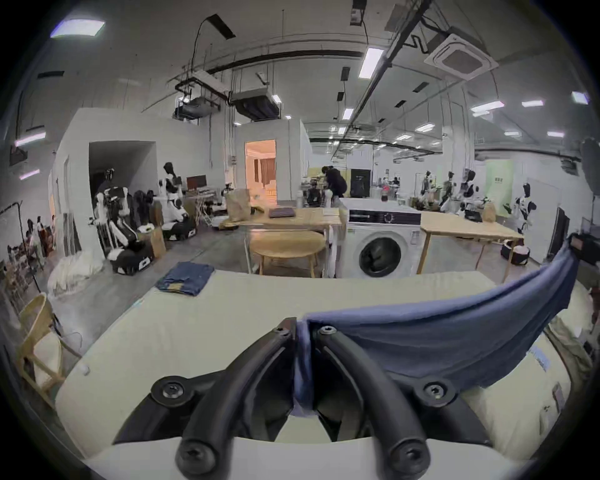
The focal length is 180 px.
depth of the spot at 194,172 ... 14.9ft
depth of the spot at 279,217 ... 4.7ft
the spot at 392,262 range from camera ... 4.4ft
